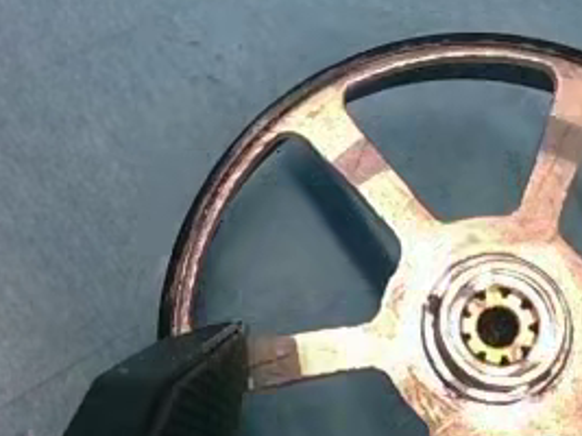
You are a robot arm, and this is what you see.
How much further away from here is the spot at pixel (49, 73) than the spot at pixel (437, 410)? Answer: About 3.6 centimetres further away.
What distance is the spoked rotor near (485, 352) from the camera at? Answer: Looks like 10.4 centimetres.
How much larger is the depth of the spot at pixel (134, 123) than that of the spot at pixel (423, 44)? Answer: Estimated 3.0 centimetres.
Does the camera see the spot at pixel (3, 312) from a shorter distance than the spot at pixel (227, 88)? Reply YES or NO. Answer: YES.
